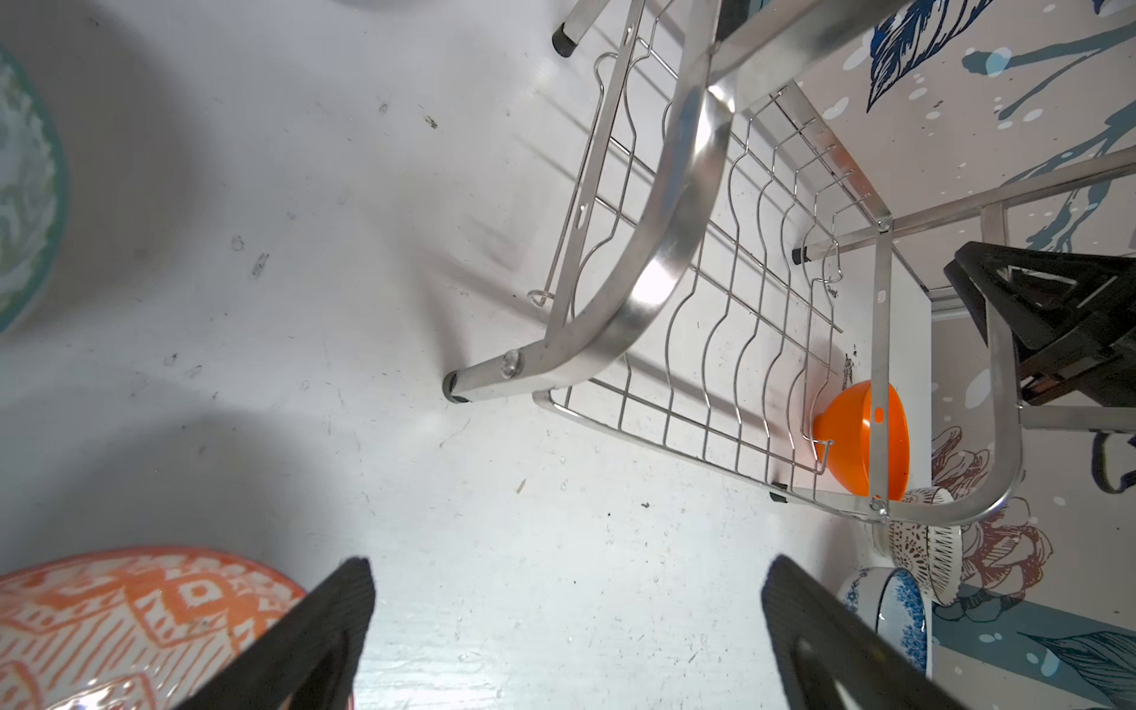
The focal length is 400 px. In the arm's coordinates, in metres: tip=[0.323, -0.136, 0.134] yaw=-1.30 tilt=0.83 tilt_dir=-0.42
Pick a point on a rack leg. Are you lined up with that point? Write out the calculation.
Rack leg: at (570, 38)
Where the gripper would land if lowered vertically: (418, 490)
Gap right in the image ≈ 0.081 m
Gap up in the image ≈ 0.264 m
Image right, in the arm's axes = (cos(yaw), sin(yaw)) = (cos(-1.30), sin(-1.30)) = (0.267, -0.964)
Image up, in the arm's axes = (-sin(yaw), cos(yaw)) = (0.964, 0.267)
Move = gap right × image right + gap up × image up = 0.081 × (0.267, -0.964) + 0.264 × (0.964, 0.267) = (0.276, -0.008) m
Goal = tip + move = (0.323, -0.136) + (0.276, -0.008) = (0.599, -0.144) m
Length of the move = √(0.276² + (-0.008)²) = 0.276 m
Lined up (within 0.02 m)? 0.276 ≥ 0.02, so no
